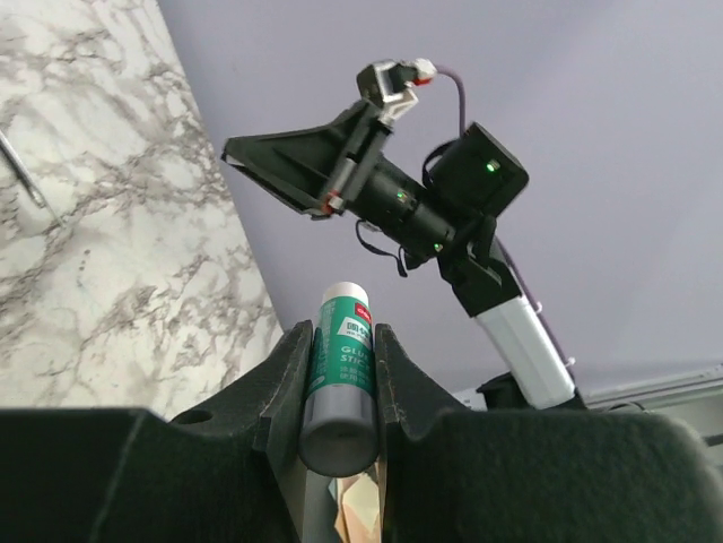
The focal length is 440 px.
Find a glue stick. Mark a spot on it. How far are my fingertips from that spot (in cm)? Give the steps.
Where the fingertips would meet: at (345, 333), depth ≈ 14.9 cm
Glue stick: at (337, 440), depth ≈ 4.1 cm
Ahead = object depth - fingertip depth = 4.1 - 14.9 = -10.8 cm
Right of the fingertips ≈ 0.4 cm
Down from the fingertips ≈ -0.4 cm
Straight-line distance = √(ahead² + right² + down²) = √((-10.8)² + 0.4² + (-0.4)²) = 10.8 cm
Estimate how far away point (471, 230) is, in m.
0.403
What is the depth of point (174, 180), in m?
0.625
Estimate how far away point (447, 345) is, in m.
0.882
